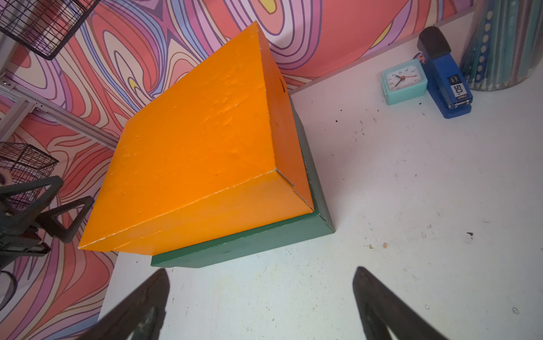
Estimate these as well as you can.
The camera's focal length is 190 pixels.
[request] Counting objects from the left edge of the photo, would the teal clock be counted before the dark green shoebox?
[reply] no
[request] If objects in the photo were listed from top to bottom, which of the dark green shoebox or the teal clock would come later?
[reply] the dark green shoebox
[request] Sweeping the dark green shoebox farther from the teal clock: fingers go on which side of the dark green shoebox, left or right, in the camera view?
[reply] right
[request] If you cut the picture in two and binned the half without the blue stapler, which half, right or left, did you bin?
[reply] left
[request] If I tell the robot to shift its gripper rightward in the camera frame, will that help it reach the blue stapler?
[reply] yes
